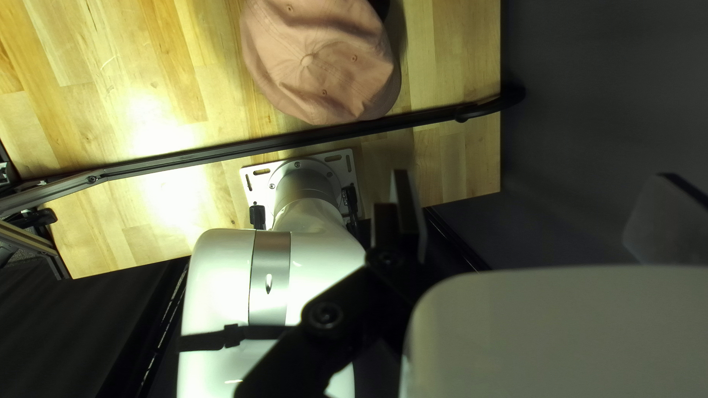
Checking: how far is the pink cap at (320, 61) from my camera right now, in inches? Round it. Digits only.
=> 18
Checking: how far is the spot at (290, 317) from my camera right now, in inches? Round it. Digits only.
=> 15
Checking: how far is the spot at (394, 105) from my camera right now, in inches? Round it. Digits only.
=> 25
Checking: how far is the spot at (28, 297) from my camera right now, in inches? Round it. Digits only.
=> 55
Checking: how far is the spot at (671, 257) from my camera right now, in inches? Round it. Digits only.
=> 5
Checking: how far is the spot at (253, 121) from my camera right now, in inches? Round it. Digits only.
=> 24
